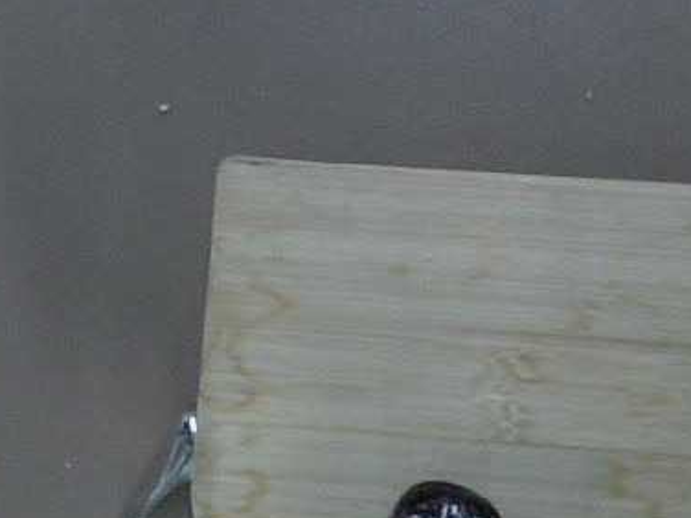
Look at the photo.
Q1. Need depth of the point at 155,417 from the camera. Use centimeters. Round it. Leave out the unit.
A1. 22

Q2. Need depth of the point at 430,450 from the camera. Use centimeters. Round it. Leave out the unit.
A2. 20

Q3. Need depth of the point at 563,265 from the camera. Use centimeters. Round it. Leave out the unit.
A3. 20

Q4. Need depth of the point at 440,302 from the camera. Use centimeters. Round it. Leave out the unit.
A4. 20

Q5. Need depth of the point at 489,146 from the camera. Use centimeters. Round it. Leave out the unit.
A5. 22

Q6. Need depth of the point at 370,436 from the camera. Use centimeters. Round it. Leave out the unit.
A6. 20

